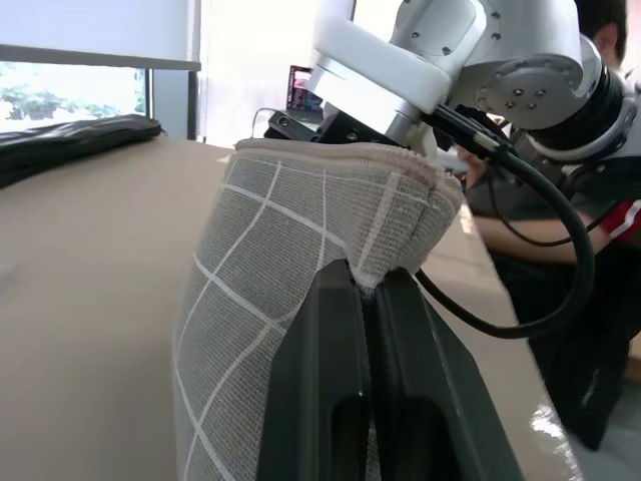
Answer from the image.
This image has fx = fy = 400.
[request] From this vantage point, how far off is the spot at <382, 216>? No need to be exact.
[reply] Approximately 8 centimetres.
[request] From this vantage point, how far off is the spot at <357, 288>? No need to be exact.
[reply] Approximately 8 centimetres.
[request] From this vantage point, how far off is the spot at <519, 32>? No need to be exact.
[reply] Approximately 19 centimetres.
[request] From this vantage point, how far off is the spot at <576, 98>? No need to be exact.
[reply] Approximately 23 centimetres.
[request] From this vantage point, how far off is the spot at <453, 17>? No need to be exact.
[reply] Approximately 18 centimetres.
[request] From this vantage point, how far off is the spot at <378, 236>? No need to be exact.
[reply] Approximately 8 centimetres.
